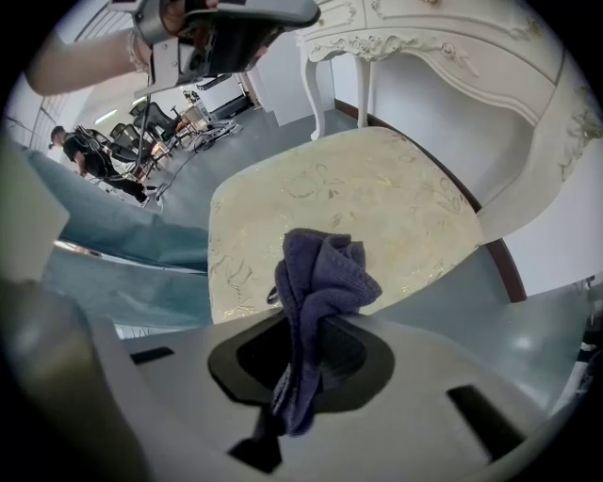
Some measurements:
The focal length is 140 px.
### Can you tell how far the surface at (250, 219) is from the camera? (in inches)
6.2 inches

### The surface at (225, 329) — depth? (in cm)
6.3 centimetres

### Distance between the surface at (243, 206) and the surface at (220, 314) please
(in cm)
12.7 centimetres

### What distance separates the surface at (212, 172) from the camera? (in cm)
106.3 centimetres

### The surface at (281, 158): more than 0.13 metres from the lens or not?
yes

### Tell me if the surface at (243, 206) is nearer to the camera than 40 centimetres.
yes

